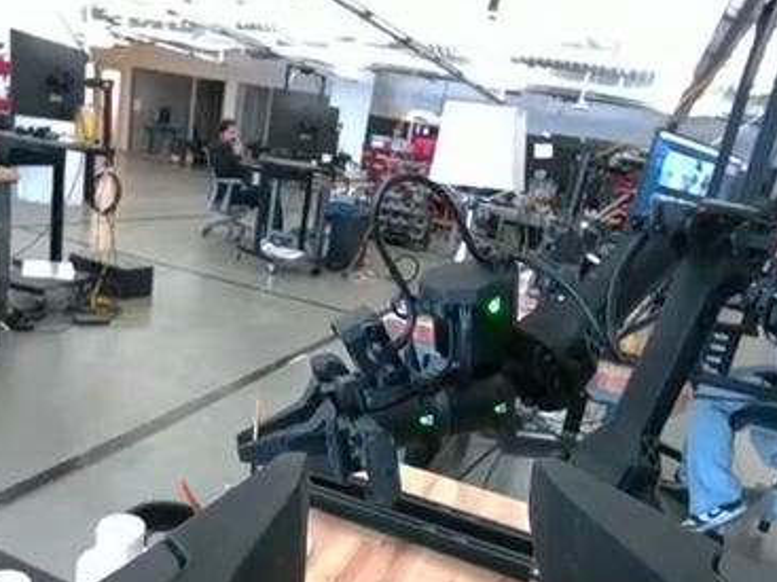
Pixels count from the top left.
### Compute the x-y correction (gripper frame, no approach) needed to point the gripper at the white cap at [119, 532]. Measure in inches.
6.3 inches to the left, then 6.9 inches down

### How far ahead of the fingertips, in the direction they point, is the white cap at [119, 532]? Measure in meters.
0.264 meters

